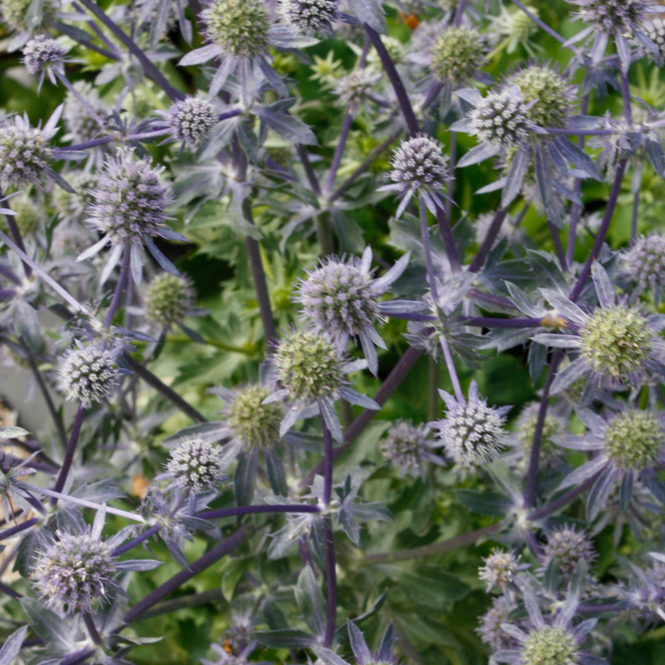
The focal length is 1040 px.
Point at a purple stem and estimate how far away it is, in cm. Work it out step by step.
Pixel: (538, 431)
Edge pixels: (525, 507), (557, 349)
Apparent size = √((557 − 525)² + (507 − 349)²) = 161 px
Actual size ≈ 3.6 cm
Distance = focal length × actual size / apparent size = 1040 × 3.6 / 161 = 23.3 cm
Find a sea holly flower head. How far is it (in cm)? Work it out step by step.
Pixel: (348, 300)
Edge pixels: (334, 257), (374, 374)
Apparent size = √((374 − 334)² + (374 − 257)²) = 124 px
Actual size ≈ 2.4 cm
Distance = focal length × actual size / apparent size = 1040 × 2.4 / 124 = 20.1 cm
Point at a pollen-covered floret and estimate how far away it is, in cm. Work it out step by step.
Pixel: (130, 199)
Edge pixels: (122, 241), (136, 159)
Apparent size = √((136 − 122)² + (241 − 159)²) = 83 px
Actual size ≈ 1.7 cm
Distance = focal length × actual size / apparent size = 1040 × 1.7 / 83 = 21.3 cm
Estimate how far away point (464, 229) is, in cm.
23.9
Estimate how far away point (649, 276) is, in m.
0.228
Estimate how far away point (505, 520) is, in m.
0.241
